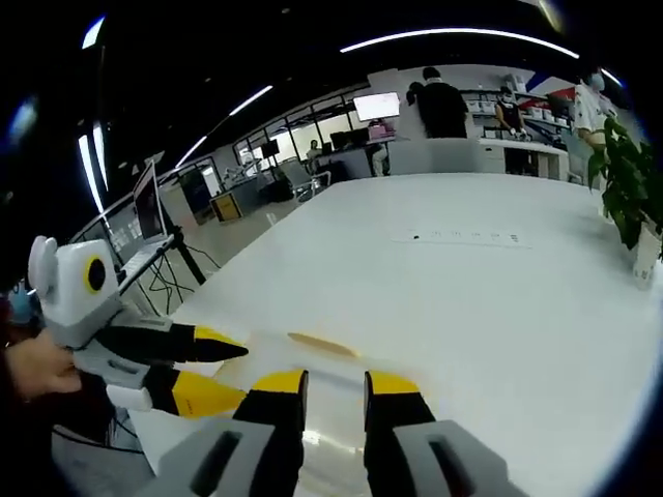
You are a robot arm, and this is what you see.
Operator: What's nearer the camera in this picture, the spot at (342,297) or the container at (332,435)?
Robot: When the spot at (342,297) and the container at (332,435) are compared by distance to the camera, the closer is the container at (332,435).
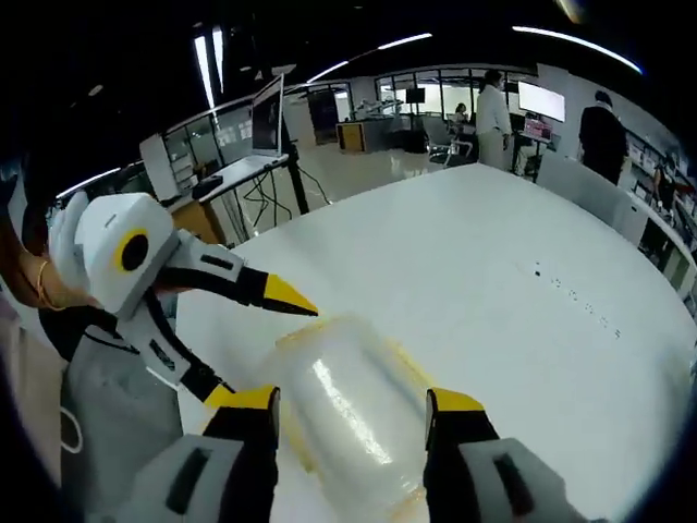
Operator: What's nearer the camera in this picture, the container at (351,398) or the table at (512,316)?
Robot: When the container at (351,398) and the table at (512,316) are compared by distance to the camera, the closer is the container.
